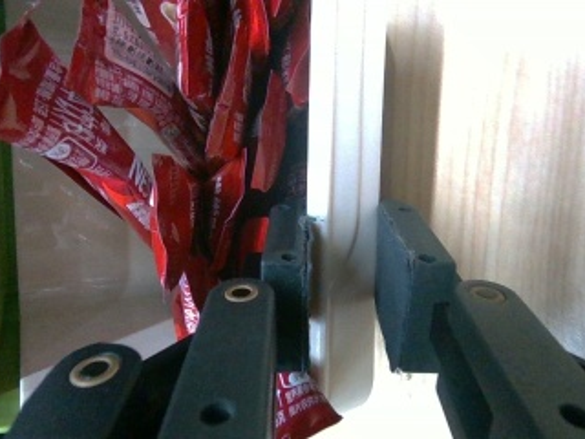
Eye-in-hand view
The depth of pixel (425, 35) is 13.6cm.
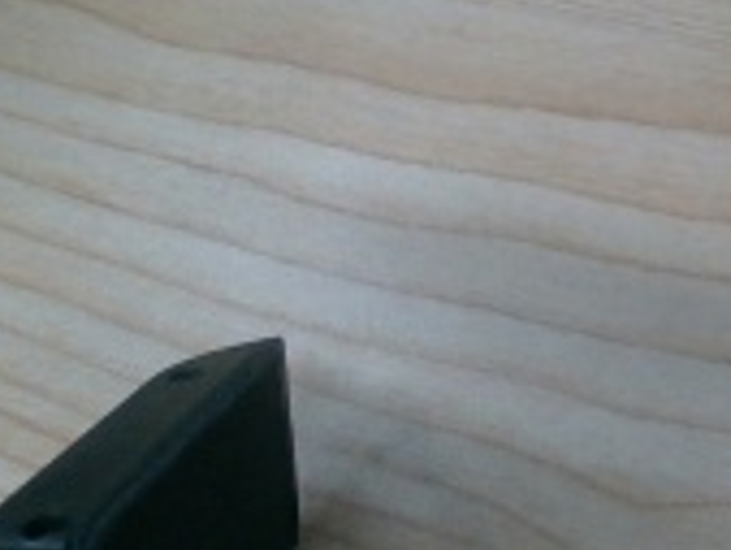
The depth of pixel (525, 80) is 13.3cm.
